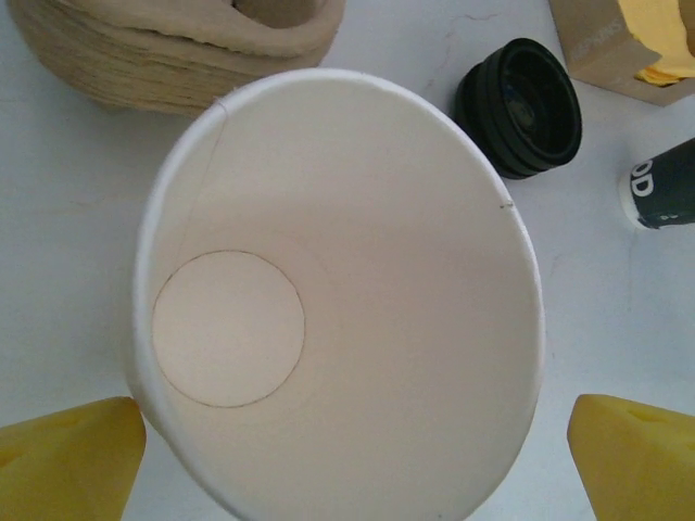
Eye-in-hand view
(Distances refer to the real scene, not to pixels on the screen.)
The Euclidean distance from pixel (71, 487) to pixel (464, 52) measures 36.0 centimeters.
The picture puts pixel (224, 110) at a depth of 6.8 centimeters.
In camera coordinates, pixel (609, 352) has a depth of 34.1 centimeters.
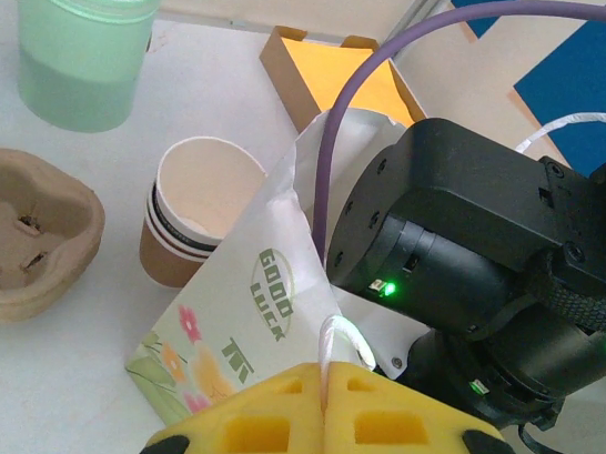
The Euclidean distance from pixel (397, 278) to pixel (508, 264) measures 3.7 centimeters.
The picture puts pixel (105, 410) at a depth of 33.2 centimeters.
In camera coordinates, pixel (109, 221) has a depth of 40.8 centimeters.
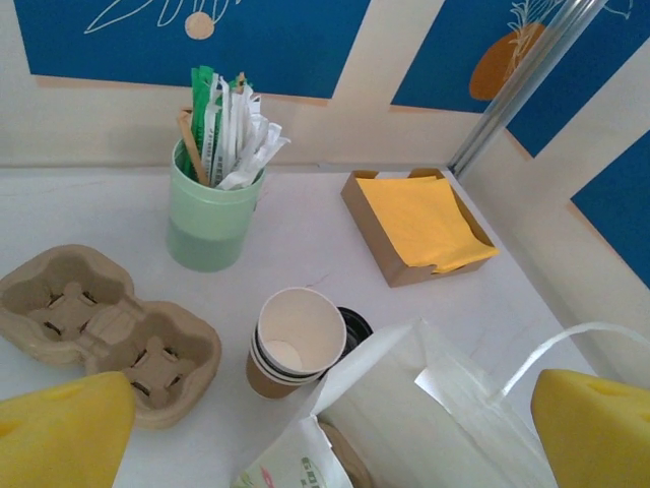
The Euclidean distance from pixel (3, 200) to pixel (243, 90) measures 34.4 centimeters.
The picture puts pixel (484, 166) at a depth of 90.6 centimeters.
In camera coordinates, pixel (503, 21) has a depth of 67.2 centimeters.
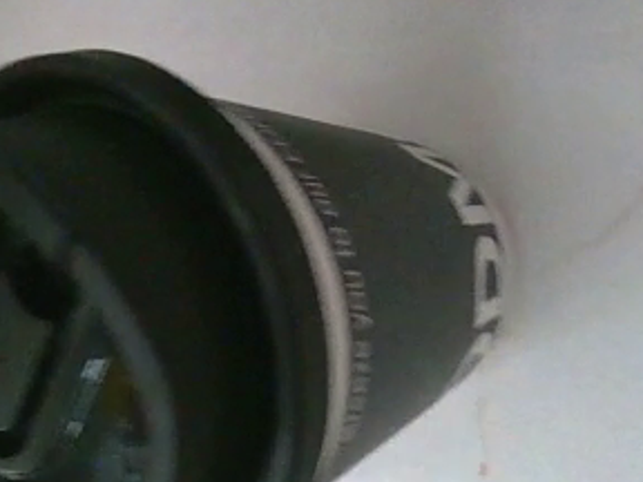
The Euclidean distance from pixel (291, 380) to pixel (257, 177) measures 2.7 centimeters.
The picture puts pixel (425, 186) at a depth of 17.4 centimeters.
In camera coordinates, pixel (146, 21) has a depth of 26.6 centimeters.
